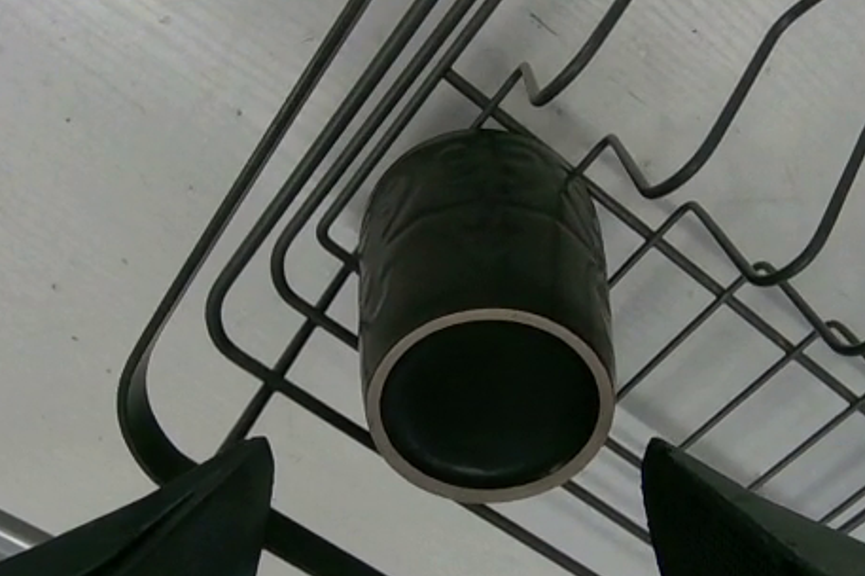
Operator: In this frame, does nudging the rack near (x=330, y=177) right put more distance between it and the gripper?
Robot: no
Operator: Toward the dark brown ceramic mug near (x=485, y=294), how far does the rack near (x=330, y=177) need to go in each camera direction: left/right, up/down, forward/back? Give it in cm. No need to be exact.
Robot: right 4 centimetres / down 4 centimetres / back 9 centimetres
